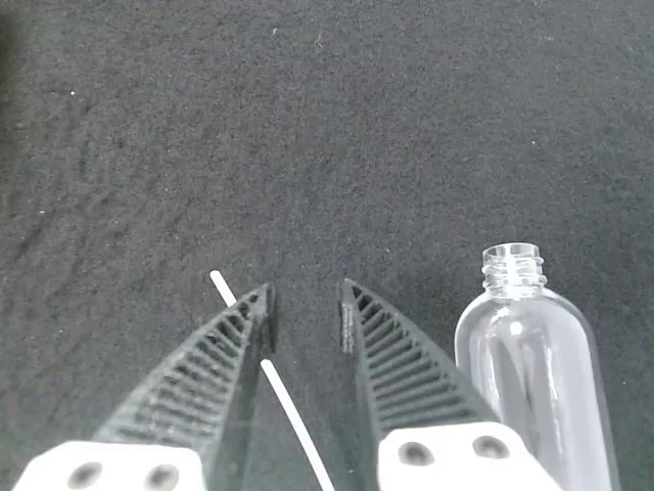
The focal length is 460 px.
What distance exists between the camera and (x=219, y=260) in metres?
0.177

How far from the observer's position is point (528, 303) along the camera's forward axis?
131 millimetres

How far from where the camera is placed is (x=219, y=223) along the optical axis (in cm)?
18.1

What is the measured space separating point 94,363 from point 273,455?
7.1 centimetres

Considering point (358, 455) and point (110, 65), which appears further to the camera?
point (110, 65)

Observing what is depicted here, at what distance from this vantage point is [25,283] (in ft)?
0.566

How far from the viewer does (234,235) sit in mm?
180

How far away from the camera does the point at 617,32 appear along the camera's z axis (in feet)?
0.702

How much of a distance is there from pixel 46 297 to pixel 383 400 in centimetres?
14.4

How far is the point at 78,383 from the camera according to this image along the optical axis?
0.533ft

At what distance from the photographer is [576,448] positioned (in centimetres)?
11.8

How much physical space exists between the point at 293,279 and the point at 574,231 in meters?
0.113

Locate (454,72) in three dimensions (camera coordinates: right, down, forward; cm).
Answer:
(5.9, -7.5, 20.5)

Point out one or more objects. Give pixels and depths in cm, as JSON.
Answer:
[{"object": "uncapped bottle", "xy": [526, 348], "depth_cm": 12.7}, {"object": "loose dip tube", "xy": [276, 393], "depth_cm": 16.3}]

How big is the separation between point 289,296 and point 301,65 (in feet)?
0.336

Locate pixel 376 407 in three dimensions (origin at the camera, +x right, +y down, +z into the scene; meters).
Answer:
(0.010, 0.028, 0.080)
